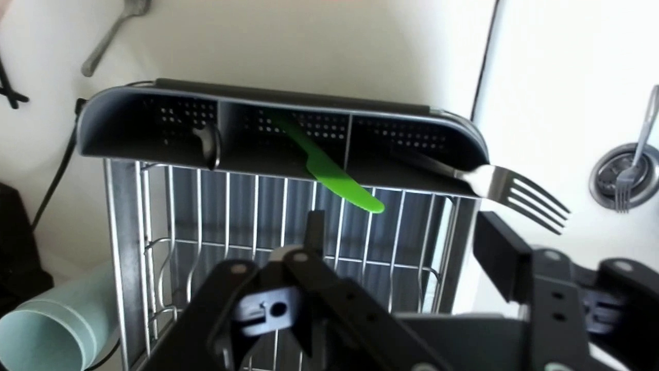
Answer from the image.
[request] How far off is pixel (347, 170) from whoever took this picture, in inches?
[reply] 11.5 in
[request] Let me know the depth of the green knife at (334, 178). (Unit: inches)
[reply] 10.9 in
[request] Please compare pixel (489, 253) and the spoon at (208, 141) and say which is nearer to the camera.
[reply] pixel (489, 253)
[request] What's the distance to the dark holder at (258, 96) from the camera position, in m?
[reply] 0.269 m
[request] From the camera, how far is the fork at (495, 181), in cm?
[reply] 25.7 cm
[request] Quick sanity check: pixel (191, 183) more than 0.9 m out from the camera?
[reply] no
